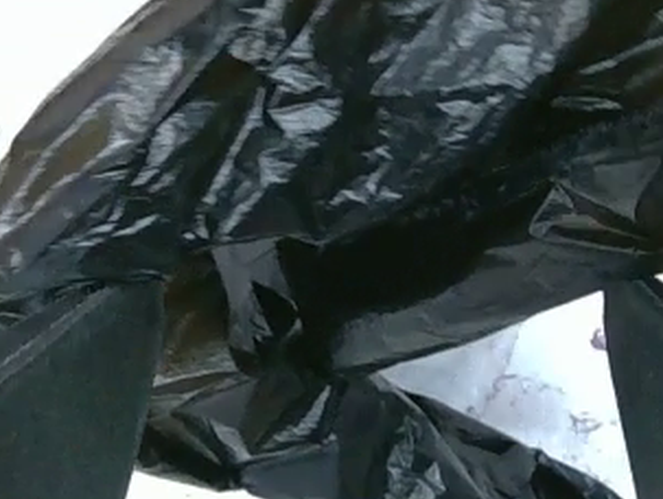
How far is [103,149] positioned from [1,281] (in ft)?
0.091

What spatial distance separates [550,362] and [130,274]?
0.246 m

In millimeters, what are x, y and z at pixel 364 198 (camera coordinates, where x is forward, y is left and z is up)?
(123, -5, 7)

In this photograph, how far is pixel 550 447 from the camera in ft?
1.118

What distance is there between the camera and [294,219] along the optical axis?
12.5 cm

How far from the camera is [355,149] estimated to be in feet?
0.394

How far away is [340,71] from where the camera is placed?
0.380 ft

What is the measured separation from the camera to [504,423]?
342 millimetres

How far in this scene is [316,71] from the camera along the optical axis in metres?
0.116

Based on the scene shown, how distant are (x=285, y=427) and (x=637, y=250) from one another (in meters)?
0.080

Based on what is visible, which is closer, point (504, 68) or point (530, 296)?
point (504, 68)

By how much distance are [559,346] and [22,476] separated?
0.276 metres

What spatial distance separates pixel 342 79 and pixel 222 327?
2.25 inches

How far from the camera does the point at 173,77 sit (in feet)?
0.388

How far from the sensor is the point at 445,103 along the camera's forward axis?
0.114 meters

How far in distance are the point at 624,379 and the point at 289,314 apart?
0.057 meters

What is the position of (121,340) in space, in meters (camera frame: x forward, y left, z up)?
(0.132, 0.031, -0.013)

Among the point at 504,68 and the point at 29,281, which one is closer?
the point at 504,68

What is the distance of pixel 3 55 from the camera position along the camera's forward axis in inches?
14.36

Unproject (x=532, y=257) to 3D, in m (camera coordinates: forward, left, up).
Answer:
(0.126, -0.030, -0.001)
